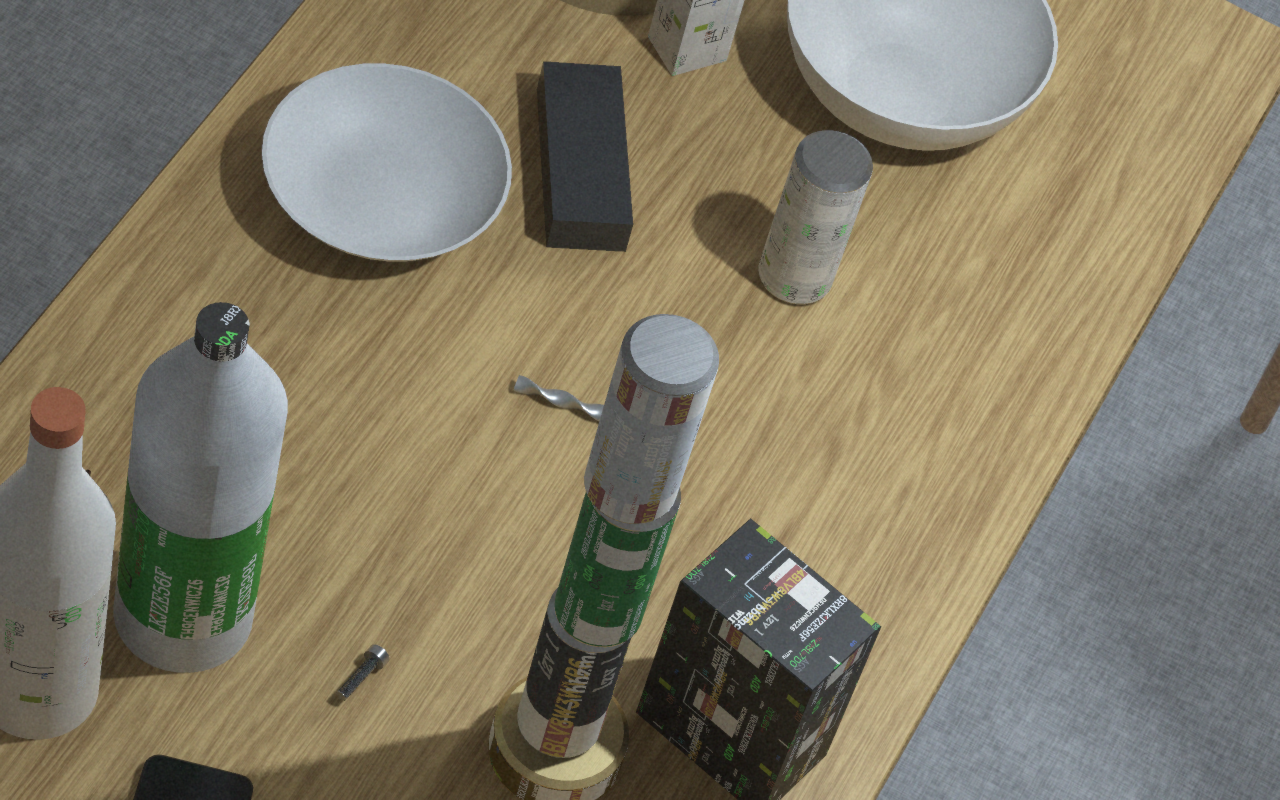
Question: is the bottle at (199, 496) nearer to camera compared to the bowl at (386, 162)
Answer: Yes.

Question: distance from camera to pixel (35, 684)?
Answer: 2.20 meters.

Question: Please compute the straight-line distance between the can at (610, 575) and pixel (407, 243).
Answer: 0.49 meters.

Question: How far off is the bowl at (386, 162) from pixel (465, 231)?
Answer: 0.09 meters.

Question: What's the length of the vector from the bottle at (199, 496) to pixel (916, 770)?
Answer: 1.23 meters.

